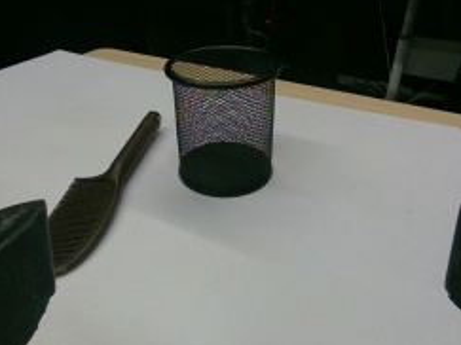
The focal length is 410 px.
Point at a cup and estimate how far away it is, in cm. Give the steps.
Position in the image: (211, 154)
Edge pixels: (222, 46), (222, 196)
Span in the image = 196 - 46 = 150 px
Real span ≈ 12.6 cm
Depth = focal length × real span / span in the image = 410 × 12.6 / 150 = 34.4 cm
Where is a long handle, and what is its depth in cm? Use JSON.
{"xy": [141, 139], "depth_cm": 39.4}
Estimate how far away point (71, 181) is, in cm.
36.7
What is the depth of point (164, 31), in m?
1.717
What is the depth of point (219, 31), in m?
1.663
